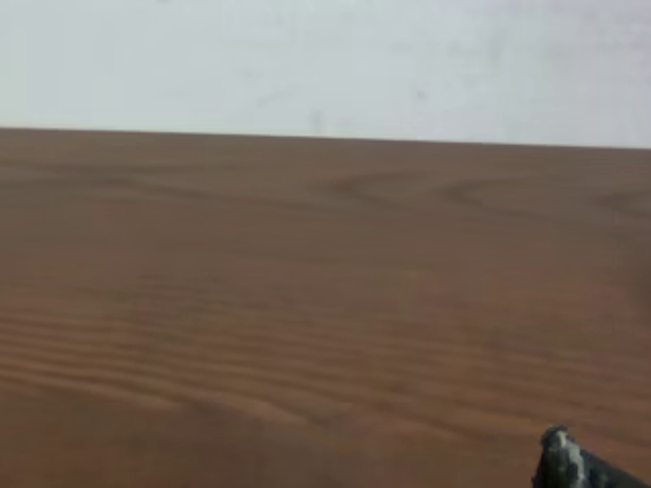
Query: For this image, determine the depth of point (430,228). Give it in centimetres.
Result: Approximately 48.1 centimetres
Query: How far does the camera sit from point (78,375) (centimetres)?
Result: Approximately 33.6 centimetres
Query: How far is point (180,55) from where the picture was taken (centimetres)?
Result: Approximately 58.6 centimetres
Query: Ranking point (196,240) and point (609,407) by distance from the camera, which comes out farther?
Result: Point (196,240)
